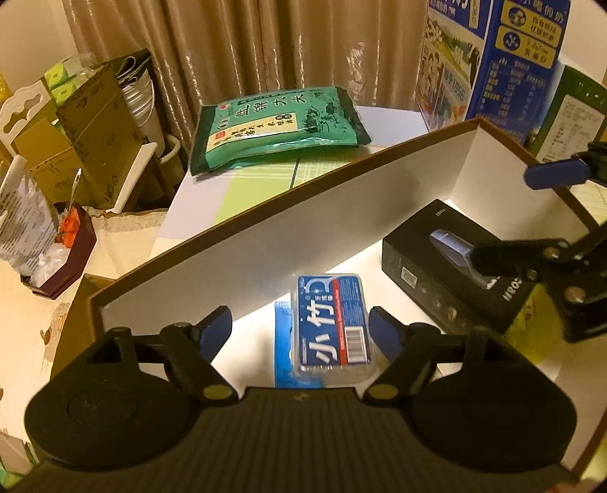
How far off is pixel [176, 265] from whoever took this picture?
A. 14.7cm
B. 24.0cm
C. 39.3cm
A. 14.7cm
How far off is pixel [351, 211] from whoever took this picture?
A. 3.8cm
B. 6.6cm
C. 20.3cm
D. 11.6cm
C. 20.3cm
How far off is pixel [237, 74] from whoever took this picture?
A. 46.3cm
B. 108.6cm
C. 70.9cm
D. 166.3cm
B. 108.6cm
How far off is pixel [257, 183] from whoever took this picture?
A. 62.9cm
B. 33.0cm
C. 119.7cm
B. 33.0cm
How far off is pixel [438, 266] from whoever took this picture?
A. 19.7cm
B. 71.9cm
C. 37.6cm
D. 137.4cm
A. 19.7cm
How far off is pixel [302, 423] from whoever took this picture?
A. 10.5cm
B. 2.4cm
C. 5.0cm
C. 5.0cm
